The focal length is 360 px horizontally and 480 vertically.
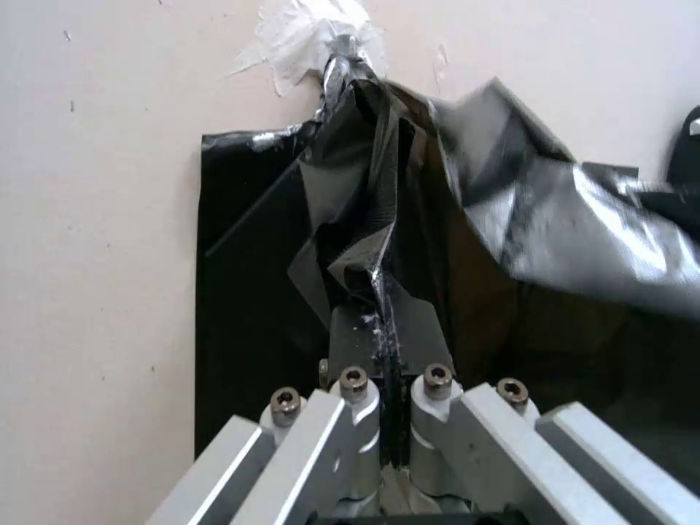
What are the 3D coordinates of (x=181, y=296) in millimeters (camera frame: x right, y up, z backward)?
(-161, -22, -338)

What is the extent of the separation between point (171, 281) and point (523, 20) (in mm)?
527

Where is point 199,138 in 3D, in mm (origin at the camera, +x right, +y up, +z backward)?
(-142, 91, -335)

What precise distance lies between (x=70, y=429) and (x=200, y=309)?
13.1 cm

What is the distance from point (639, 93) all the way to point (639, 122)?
39 mm

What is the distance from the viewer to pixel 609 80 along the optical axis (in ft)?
1.953

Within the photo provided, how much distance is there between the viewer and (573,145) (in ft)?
1.874

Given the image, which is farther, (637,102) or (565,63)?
(637,102)

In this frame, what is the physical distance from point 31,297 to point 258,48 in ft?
0.847

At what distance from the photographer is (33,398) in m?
0.296

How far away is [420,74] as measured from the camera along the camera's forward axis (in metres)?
0.436

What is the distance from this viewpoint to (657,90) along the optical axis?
25.85 inches

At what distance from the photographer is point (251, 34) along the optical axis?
0.348 meters

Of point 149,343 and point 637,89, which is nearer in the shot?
point 149,343

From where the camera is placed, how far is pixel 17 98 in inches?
10.86

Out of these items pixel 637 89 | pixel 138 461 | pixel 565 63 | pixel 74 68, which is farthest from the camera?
pixel 637 89

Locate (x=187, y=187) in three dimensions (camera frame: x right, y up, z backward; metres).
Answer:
(-0.152, 0.055, -0.333)

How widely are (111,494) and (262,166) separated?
27.1 centimetres

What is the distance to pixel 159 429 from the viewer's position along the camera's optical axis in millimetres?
343

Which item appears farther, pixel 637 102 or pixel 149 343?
pixel 637 102

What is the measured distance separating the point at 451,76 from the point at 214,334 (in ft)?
1.214

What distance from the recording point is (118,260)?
31.4cm

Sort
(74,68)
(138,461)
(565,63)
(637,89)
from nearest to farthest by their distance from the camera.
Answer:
1. (74,68)
2. (138,461)
3. (565,63)
4. (637,89)
